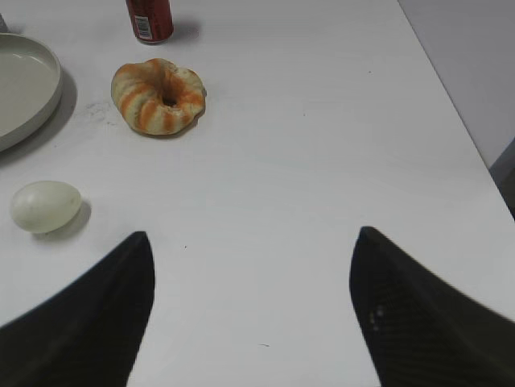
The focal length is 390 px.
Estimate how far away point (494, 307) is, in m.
0.317
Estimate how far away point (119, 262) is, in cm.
9.7
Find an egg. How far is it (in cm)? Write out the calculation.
Pixel: (46, 206)
Edges: (45, 181), (45, 232)
Apparent size = 232 - 181 = 51 px
Real size ≈ 4.4 cm
Depth = focal length × real size / apparent size = 390 × 4.4 / 51 = 33.6 cm
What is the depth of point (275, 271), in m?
0.338
